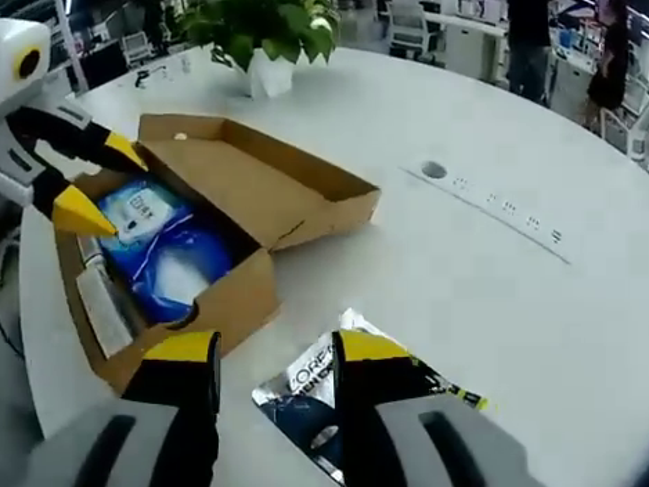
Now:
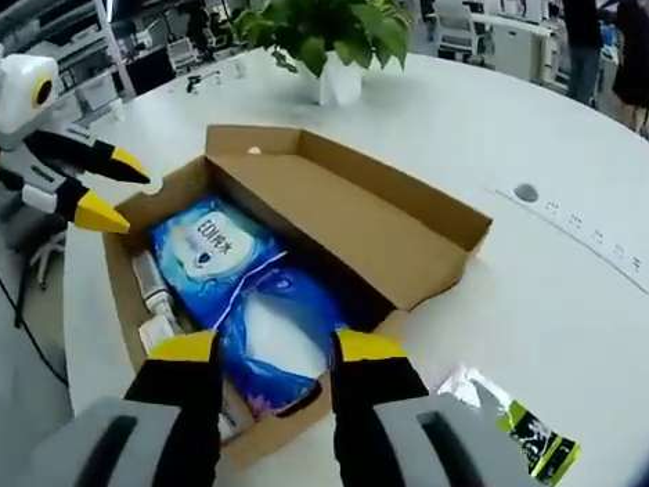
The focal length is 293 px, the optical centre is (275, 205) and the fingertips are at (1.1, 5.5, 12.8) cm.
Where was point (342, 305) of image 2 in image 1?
[232, 253]
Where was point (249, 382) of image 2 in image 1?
[155, 313]
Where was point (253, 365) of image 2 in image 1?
[159, 301]
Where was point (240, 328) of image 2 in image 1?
[151, 273]
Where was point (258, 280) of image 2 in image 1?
[171, 239]
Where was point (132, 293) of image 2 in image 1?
[74, 257]
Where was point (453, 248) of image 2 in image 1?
[325, 204]
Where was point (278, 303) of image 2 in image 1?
[184, 254]
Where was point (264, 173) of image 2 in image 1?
[185, 155]
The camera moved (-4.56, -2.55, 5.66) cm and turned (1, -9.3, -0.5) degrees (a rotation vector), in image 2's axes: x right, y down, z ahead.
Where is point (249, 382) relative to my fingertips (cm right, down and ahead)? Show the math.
In image 1: (155, 313)
Lens distortion: too large to triangulate
Depth ≈ 17.2 cm
Right of the camera ≈ -1.7 cm
Down from the camera ≈ 12.0 cm
Offset = (right, down, depth) − fingertips = (-1.7, 12.0, 17.2) − (1.1, 5.5, 12.8) = (-2.8, 6.5, 4.4) cm
Between the fingers? no
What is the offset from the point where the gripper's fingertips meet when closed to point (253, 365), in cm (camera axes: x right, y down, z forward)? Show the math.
In image 1: (159, 301)
Lens distortion: too large to triangulate
Depth ≈ 17.0 cm
Right of the camera ≈ -1.4 cm
Down from the camera ≈ 10.5 cm
Offset = (right, down, depth) − fingertips = (-1.4, 10.5, 17.0) − (1.1, 5.5, 12.8) = (-2.5, 5.0, 4.2) cm
Between the fingers? no
